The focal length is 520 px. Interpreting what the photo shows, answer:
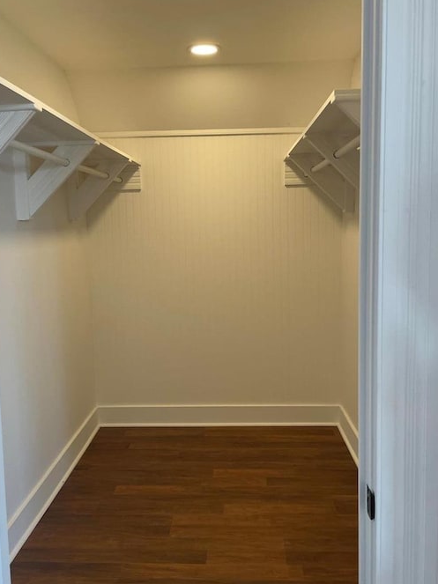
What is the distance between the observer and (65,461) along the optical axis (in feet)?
9.39

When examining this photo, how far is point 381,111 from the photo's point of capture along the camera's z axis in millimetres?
812

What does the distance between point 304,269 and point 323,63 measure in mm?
1238

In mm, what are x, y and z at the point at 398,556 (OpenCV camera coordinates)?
(307, 452, 896)

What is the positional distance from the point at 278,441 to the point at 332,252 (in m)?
1.25

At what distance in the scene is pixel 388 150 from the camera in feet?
2.66

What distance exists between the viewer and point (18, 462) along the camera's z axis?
2.27 metres

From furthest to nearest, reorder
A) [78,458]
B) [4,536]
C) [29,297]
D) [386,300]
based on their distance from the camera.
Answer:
[78,458] → [29,297] → [4,536] → [386,300]

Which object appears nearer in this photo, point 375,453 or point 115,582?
point 375,453

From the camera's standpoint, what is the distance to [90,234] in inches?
134

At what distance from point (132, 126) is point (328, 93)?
1.23m

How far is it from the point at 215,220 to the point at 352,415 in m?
1.47

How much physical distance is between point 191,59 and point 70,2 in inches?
37.6

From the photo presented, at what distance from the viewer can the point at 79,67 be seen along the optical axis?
2.91 meters

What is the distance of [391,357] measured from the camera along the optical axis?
859mm

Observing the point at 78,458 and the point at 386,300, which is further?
the point at 78,458

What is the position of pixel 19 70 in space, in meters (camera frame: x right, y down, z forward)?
(-0.92, -1.02, 2.35)

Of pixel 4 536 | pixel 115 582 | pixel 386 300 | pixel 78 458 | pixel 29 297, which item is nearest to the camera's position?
pixel 386 300

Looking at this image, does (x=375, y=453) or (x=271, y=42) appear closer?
(x=375, y=453)

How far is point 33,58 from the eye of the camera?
2.50 m

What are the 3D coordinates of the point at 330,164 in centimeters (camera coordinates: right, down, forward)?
(58, -67, 272)

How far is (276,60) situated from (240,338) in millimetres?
1727

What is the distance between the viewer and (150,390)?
3538 millimetres
